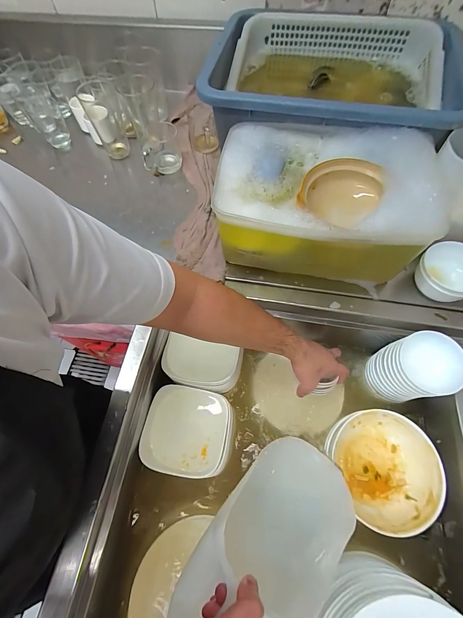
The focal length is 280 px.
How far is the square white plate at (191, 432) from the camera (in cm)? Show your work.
Edges: (141, 433), (233, 433)
Physical size ≈ 17.4 cm
Apparent size = 233 - 141 = 92 px
Distance = focal length * physical size / apparent size = 280 * 17.4 / 92 = 53.0 cm
